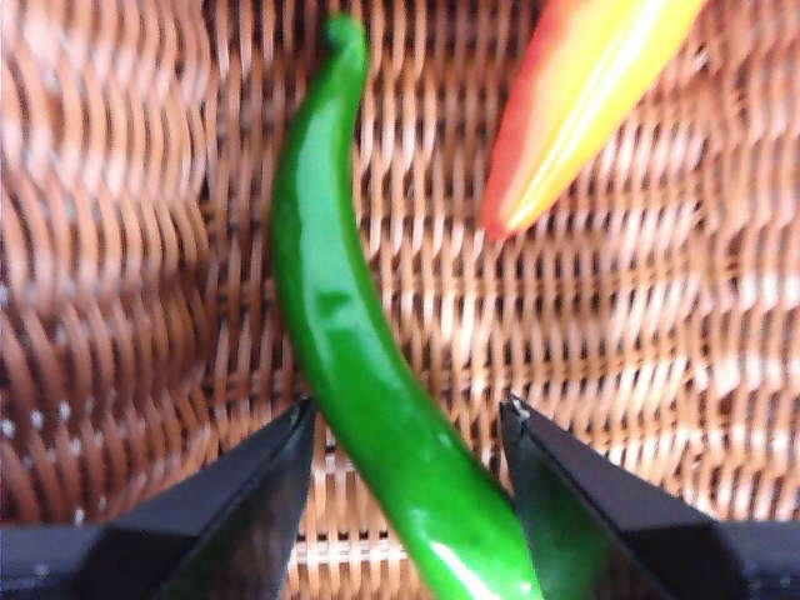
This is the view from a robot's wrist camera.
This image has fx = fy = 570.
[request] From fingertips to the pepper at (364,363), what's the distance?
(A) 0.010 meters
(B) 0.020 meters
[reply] (B) 0.020 meters
